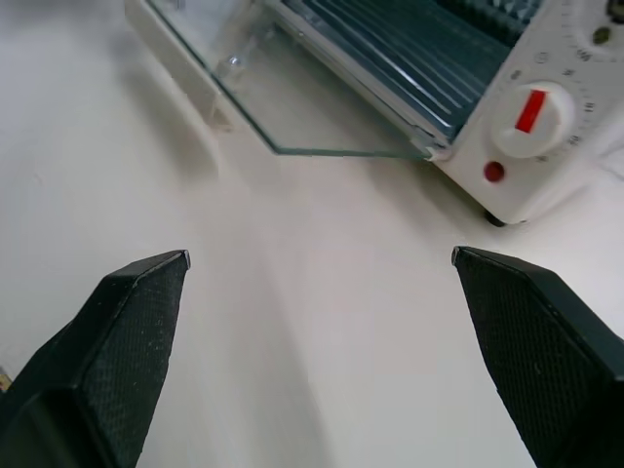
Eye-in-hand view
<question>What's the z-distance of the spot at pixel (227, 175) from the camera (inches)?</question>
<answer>9.2 in.</answer>
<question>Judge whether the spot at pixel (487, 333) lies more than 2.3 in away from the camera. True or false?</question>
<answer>True.</answer>
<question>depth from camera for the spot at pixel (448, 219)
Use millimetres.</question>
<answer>258 mm.</answer>
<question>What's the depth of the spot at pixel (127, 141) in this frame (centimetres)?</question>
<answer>23.5 cm.</answer>
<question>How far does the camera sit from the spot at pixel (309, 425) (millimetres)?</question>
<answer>150 mm.</answer>
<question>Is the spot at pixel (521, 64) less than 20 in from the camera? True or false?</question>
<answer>True.</answer>
